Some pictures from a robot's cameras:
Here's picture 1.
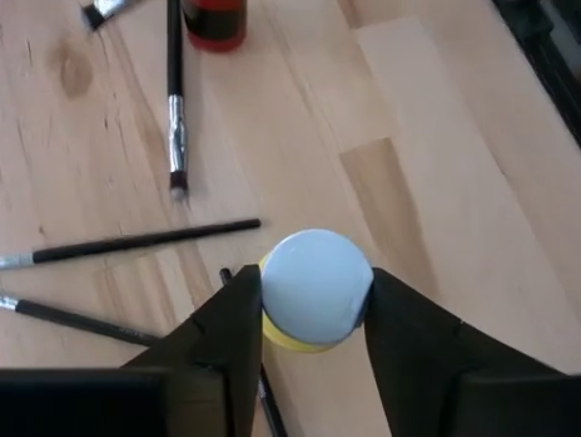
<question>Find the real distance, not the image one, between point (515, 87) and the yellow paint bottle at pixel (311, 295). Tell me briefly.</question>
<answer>About 8.7 in, straight-line.</answer>
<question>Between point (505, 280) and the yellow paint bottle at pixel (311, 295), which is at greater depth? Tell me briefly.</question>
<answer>Probably point (505, 280).</answer>
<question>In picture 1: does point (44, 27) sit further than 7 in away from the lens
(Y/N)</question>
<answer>Y</answer>
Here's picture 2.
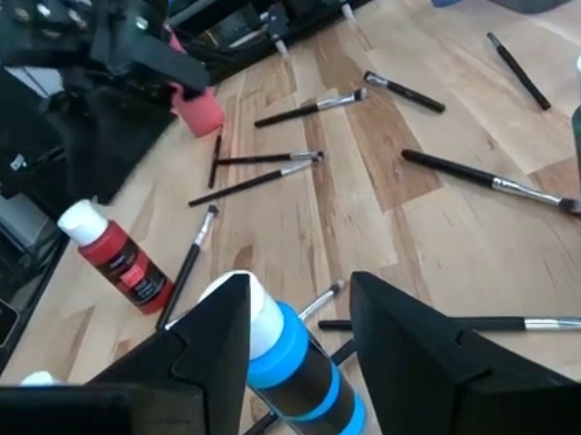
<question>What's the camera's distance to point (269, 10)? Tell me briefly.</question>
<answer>29.9 in or so.</answer>
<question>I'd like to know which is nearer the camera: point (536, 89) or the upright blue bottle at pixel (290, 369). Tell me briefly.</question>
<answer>That's the upright blue bottle at pixel (290, 369).</answer>
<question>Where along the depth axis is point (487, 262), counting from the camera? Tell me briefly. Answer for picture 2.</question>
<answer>The camera is 9.7 in from point (487, 262).</answer>
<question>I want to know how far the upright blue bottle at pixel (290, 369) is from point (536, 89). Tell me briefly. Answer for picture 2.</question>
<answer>I get 10.9 in.</answer>
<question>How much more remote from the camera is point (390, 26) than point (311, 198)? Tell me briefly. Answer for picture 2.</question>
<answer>7.3 in farther.</answer>
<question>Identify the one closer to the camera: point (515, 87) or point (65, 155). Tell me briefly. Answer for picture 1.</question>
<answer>Point (65, 155) is closest.</answer>
